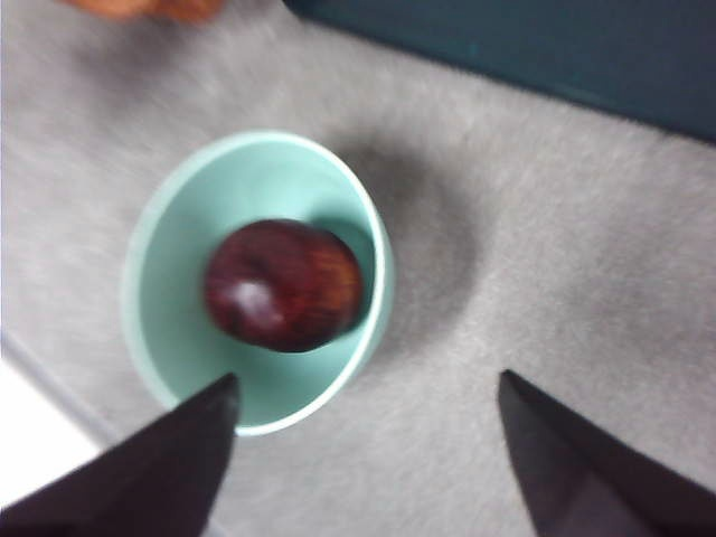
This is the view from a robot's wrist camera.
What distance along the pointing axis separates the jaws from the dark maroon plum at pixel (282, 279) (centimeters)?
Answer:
Close to 7.9 centimeters.
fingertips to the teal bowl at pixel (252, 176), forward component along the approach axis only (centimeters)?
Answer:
Around 12.0 centimeters forward.
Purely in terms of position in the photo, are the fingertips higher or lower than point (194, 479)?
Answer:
In the photo, the fingertips appear higher than point (194, 479).
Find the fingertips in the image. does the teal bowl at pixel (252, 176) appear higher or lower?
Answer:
The teal bowl at pixel (252, 176) is higher in the image.
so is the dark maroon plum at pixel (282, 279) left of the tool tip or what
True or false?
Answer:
True
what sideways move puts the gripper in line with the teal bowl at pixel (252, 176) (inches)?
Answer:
Estimate: 2.0 inches left.
